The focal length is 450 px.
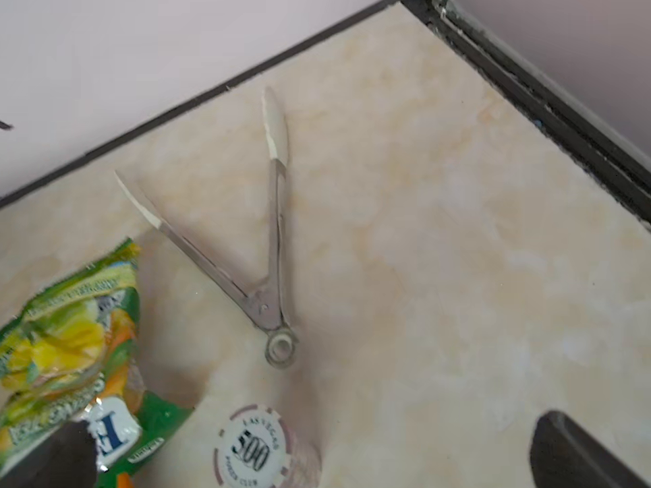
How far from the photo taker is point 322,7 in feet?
1.668

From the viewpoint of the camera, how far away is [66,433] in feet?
0.300

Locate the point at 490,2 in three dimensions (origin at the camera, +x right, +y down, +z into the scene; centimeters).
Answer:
(17.3, -23.8, 45.5)

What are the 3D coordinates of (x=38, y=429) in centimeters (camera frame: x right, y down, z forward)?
(-17.7, 10.5, 29.0)

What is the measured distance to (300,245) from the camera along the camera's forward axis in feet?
1.202

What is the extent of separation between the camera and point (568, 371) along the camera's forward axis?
284 millimetres

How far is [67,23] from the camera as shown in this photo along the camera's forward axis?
41.6 cm

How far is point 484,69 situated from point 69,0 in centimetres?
40.6

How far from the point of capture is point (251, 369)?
0.327 m

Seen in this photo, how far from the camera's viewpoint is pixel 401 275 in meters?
0.335

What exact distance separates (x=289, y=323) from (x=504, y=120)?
238 millimetres

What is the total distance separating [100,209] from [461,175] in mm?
339

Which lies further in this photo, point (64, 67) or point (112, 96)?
point (112, 96)

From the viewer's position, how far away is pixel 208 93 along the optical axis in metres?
0.517

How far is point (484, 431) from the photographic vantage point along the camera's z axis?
27.9 cm

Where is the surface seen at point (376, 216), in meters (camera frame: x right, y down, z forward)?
(0.040, -0.023, 0.364)

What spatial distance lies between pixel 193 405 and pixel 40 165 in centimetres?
34.8

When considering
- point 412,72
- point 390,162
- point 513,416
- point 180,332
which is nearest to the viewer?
point 513,416

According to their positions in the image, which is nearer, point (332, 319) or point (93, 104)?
point (332, 319)

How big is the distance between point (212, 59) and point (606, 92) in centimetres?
39.6

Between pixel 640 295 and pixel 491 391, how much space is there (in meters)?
0.111

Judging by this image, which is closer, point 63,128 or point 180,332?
point 180,332

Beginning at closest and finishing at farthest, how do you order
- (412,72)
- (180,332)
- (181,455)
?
(181,455), (180,332), (412,72)
